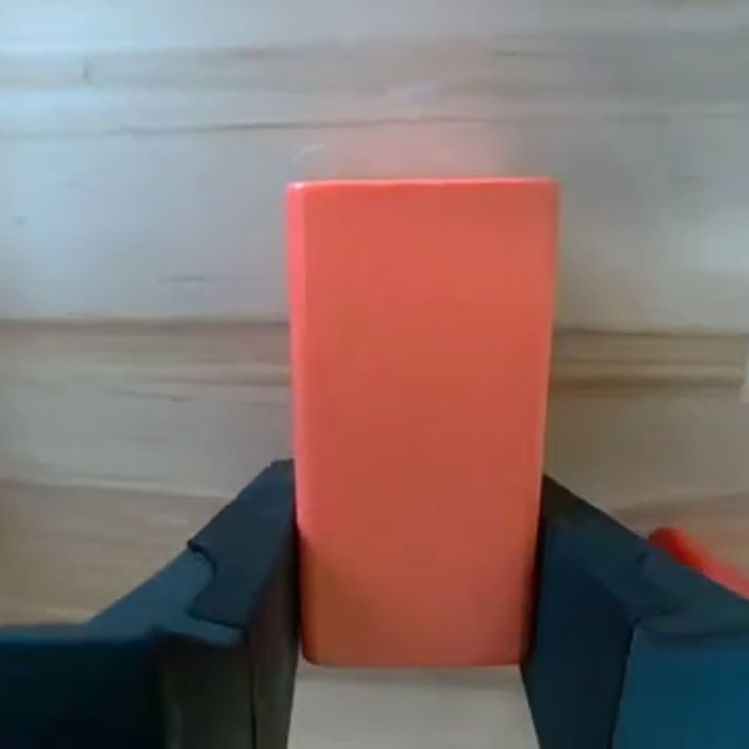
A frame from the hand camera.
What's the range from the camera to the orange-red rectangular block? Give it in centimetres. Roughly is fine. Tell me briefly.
About 7 cm.

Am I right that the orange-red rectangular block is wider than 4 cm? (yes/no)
No.

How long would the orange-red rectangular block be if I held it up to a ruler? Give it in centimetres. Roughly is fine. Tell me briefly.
Roughly 6 cm at its longest.

